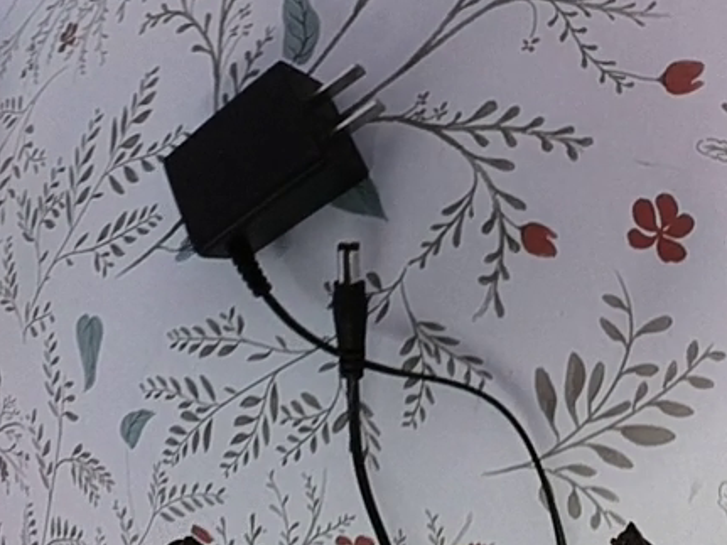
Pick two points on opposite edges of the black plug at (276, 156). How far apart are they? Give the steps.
Actual span ≈ 3.8 cm
Opposite edges: (238, 97), (313, 211)
Span in the image = √((313 - 238)² + (211 - 97)²) = 136 px
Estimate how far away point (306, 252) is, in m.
0.169
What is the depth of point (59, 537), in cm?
22.5
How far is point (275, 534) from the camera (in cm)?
17.4
